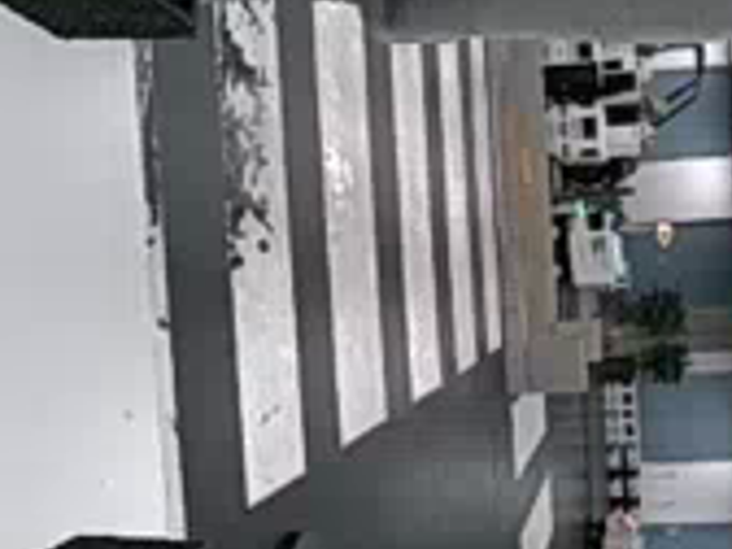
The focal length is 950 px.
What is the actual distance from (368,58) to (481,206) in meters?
2.346

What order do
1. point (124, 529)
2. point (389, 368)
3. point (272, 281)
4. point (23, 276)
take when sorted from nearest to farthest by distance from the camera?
1. point (23, 276)
2. point (124, 529)
3. point (272, 281)
4. point (389, 368)

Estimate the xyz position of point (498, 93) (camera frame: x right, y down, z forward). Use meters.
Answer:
(0.980, -1.321, 6.868)

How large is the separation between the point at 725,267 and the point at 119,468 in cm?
1212.7

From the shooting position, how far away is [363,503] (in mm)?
3435

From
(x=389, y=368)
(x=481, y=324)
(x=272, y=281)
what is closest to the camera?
(x=272, y=281)

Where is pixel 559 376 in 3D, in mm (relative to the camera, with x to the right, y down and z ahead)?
(1388, 732, 6637)

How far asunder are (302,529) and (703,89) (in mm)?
10235

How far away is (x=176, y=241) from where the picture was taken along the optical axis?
226.9 cm

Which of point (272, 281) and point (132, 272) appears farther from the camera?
point (272, 281)

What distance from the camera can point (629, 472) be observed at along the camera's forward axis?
1218.8cm

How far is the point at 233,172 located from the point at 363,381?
46.87 inches

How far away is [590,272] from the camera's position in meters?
9.099

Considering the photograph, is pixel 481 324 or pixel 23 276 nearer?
pixel 23 276

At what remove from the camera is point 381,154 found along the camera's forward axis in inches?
152.65

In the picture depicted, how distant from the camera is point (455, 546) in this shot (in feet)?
15.611

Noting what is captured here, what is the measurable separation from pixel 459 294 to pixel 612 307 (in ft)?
24.557

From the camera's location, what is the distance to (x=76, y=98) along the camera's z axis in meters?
0.574

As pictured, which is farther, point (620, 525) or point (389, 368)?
point (620, 525)

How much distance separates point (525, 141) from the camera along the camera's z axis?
23.847 ft

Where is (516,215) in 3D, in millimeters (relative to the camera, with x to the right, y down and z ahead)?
(1133, -441, 7010)

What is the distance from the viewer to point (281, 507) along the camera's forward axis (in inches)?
107.64

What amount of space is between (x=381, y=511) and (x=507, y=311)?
330.6 centimetres
